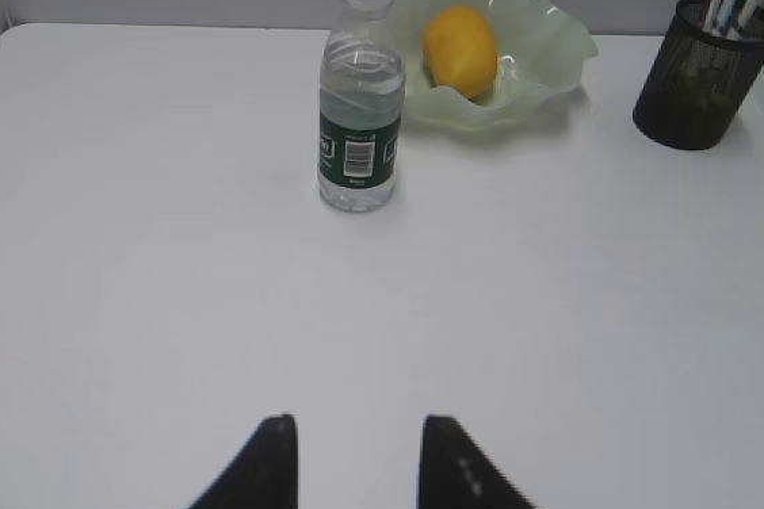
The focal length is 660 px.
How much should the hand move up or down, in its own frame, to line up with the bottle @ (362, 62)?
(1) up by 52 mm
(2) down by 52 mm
(1)
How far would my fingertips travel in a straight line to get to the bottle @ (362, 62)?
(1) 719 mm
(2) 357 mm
(2)
